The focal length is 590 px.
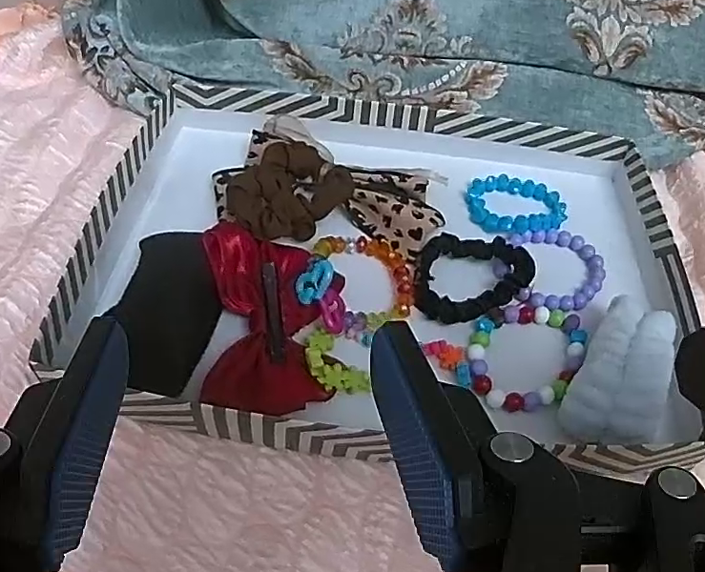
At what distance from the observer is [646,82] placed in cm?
43.7

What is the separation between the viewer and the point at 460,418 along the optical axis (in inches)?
3.69

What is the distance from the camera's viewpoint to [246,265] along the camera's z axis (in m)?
0.29

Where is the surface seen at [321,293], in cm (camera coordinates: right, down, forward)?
(-1.5, 0.3, 28.3)

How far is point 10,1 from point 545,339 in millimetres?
584

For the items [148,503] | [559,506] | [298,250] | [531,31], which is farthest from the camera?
[531,31]

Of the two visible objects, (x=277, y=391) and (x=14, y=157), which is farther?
(x=14, y=157)

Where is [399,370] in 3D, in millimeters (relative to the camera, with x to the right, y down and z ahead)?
(9, 15, 105)

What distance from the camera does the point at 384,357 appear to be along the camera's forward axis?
0.379ft

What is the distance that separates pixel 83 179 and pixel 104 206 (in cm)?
6.1

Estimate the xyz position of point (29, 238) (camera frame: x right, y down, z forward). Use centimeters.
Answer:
(-18.6, -2.3, 30.3)

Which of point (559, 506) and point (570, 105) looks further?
point (570, 105)

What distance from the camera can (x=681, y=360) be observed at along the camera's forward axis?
0.13 metres

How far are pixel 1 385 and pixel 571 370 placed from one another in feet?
0.92

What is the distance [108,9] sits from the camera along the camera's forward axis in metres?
0.41

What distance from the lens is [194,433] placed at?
0.841ft

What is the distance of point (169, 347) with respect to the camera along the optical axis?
0.790 ft

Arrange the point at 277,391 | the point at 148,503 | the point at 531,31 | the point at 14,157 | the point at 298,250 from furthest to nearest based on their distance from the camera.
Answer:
the point at 531,31
the point at 14,157
the point at 298,250
the point at 277,391
the point at 148,503

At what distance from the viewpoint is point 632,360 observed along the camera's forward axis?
256 mm

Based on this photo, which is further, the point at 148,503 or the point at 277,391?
the point at 277,391

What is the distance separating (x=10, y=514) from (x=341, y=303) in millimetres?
233

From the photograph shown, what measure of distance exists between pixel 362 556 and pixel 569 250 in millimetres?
220

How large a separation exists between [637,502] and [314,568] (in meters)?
0.18
